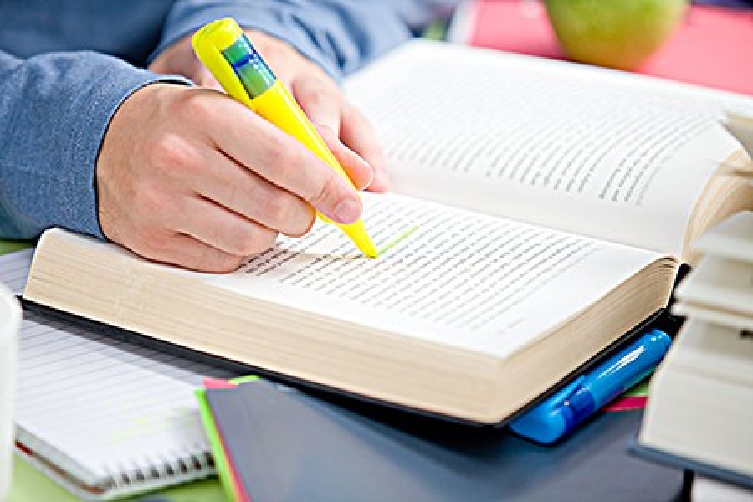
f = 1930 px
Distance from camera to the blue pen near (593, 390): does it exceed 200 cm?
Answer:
No.
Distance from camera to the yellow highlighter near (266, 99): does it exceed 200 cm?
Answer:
No.
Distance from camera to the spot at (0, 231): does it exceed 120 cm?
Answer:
No.
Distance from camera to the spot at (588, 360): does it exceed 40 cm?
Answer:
Yes.
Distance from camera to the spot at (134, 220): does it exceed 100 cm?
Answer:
No.
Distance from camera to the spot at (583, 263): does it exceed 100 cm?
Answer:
No.
